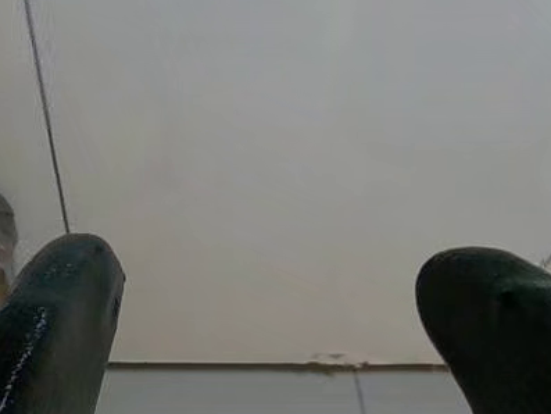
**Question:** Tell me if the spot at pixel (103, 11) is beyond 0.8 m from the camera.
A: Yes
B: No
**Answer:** B: No

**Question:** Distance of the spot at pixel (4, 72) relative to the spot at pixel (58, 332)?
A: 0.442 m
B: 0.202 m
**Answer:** A: 0.442 m

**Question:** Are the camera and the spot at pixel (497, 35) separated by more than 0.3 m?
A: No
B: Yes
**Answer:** B: Yes

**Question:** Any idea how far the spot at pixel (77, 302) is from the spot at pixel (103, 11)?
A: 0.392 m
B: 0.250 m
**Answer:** A: 0.392 m

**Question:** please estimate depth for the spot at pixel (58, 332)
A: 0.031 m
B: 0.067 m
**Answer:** B: 0.067 m

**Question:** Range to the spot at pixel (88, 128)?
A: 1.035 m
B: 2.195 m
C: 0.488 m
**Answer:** C: 0.488 m

